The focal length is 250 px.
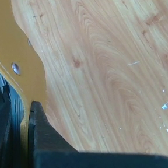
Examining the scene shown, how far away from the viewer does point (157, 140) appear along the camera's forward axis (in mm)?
462

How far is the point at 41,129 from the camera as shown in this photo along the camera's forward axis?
0.321 ft

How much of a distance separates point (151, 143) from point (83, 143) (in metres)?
0.116

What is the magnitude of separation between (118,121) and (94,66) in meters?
0.109

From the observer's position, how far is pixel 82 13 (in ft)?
1.699

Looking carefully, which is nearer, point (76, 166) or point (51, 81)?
point (76, 166)

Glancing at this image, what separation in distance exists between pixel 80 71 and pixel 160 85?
0.472ft

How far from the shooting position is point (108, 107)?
0.475 metres

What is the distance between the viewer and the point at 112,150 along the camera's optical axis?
18.06 inches

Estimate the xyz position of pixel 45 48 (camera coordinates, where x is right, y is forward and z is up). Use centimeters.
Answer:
(-7.9, 50.2, 7.1)

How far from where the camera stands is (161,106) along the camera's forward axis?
1.558 feet

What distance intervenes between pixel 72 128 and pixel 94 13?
0.770ft

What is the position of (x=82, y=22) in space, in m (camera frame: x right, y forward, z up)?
(-0.006, 0.514, 0.125)

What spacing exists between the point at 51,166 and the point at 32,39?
49.6 centimetres

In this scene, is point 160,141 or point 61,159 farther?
point 160,141

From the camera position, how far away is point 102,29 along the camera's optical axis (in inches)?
20.05

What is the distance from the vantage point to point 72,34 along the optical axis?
508mm

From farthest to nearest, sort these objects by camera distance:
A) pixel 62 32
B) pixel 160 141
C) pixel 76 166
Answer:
pixel 62 32
pixel 160 141
pixel 76 166

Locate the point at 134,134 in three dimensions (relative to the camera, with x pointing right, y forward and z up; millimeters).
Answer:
(84, 464, -87)

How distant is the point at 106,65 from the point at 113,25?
0.272 feet

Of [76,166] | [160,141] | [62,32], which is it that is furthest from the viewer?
[62,32]

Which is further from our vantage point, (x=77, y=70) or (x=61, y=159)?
(x=77, y=70)

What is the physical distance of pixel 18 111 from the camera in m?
0.114
